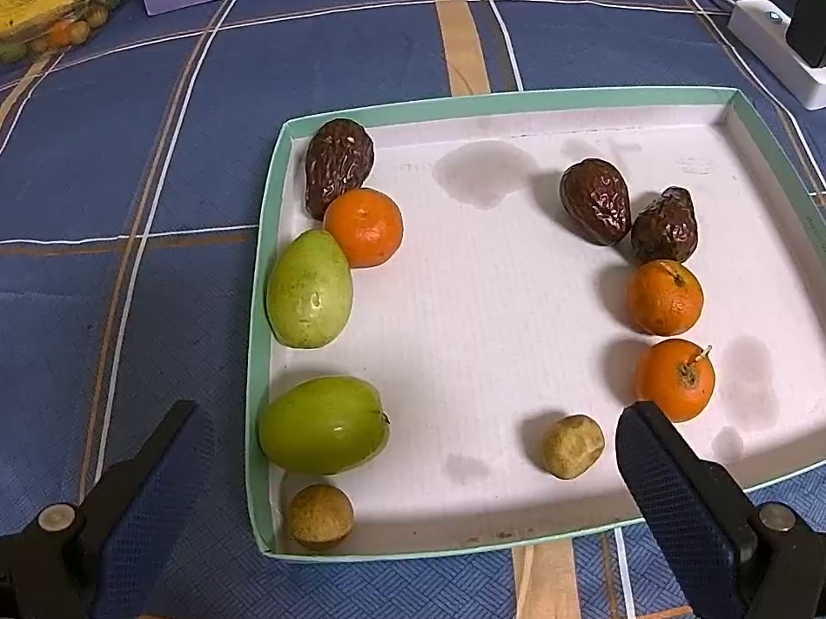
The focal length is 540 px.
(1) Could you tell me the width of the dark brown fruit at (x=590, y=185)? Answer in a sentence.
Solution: The dark brown fruit at (x=590, y=185) is roughly 0.044 metres across.
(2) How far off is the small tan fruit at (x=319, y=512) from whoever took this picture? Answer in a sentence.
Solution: From the look of it, the small tan fruit at (x=319, y=512) is 0.184 metres from the camera.
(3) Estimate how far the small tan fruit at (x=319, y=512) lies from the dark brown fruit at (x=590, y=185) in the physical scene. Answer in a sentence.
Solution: The small tan fruit at (x=319, y=512) lies at a distance from the dark brown fruit at (x=590, y=185) of about 0.193 metres.
